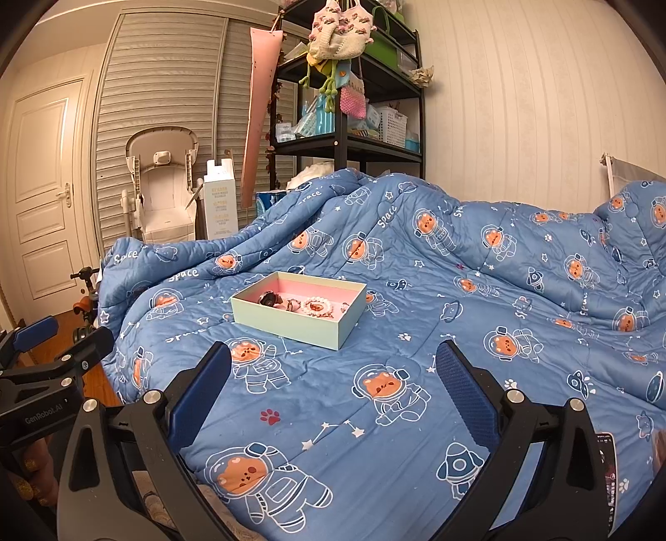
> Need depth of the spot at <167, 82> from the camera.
1070 mm.
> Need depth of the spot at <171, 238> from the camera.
1232 mm.
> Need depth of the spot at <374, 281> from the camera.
597 mm.
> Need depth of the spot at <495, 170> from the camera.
1138 mm.
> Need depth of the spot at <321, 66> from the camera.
780 mm.
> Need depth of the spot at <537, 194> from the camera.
994 mm.
